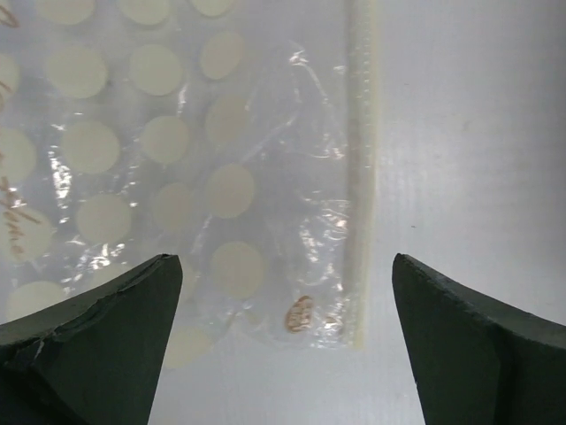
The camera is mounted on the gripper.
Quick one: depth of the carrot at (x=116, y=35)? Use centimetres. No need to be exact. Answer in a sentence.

This photo doesn't show any carrot.

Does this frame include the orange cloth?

No.

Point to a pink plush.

No pink plush in view, so I can't say.

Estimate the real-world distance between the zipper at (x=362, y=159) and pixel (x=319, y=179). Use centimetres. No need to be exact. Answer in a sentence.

The distance of the zipper at (x=362, y=159) from pixel (x=319, y=179) is about 3 centimetres.

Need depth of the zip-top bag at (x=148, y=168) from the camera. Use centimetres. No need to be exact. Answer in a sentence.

From the lens, the zip-top bag at (x=148, y=168) is about 25 centimetres away.

